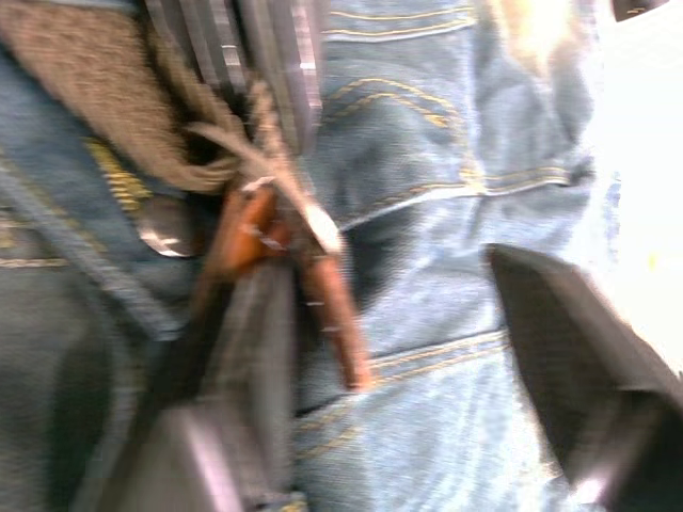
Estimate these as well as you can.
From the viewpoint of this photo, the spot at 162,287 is 9 cm away.
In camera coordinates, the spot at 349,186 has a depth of 12 cm.
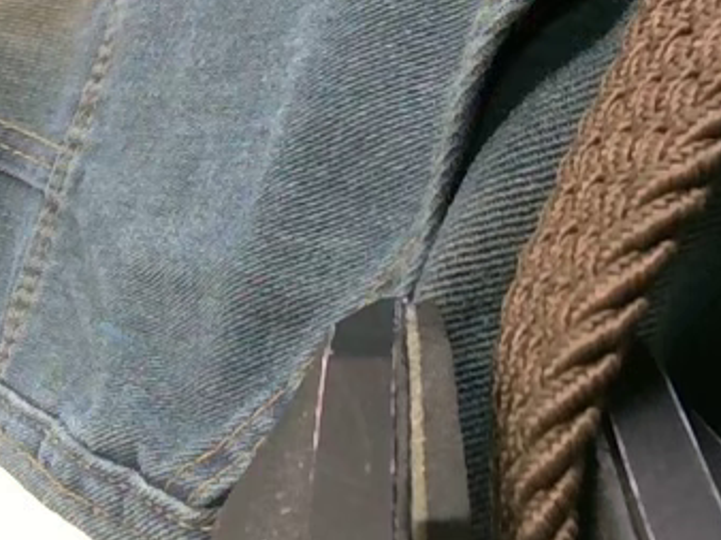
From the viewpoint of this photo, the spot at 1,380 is 23 cm away.
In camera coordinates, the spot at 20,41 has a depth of 27 cm.
